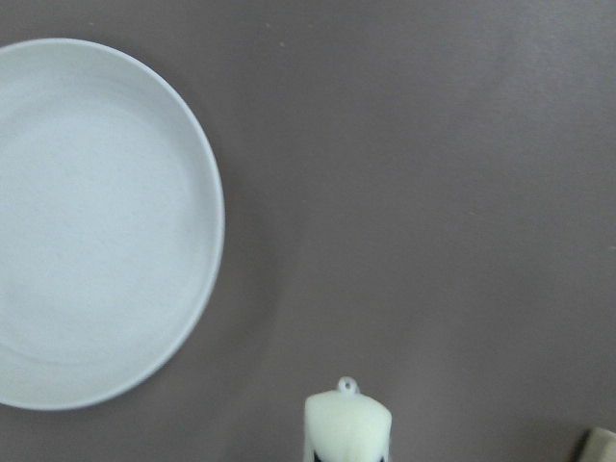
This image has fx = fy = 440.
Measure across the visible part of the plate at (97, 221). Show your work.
Physical size: about 18.8 cm
Edge pixels: (112, 49), (112, 397)
Size in the image = 397 - 49 = 348 px
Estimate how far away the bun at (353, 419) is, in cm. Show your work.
Physical size: about 2.9 cm
Edge pixels: (304, 419), (392, 419)
Size in the image = 392 - 304 = 88 px
Distance = focal length * physical size / size in the image = 440 * 2.9 / 88 = 14.5 cm
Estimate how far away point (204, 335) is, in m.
0.259
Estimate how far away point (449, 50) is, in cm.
25.6
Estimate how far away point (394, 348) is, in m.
0.249
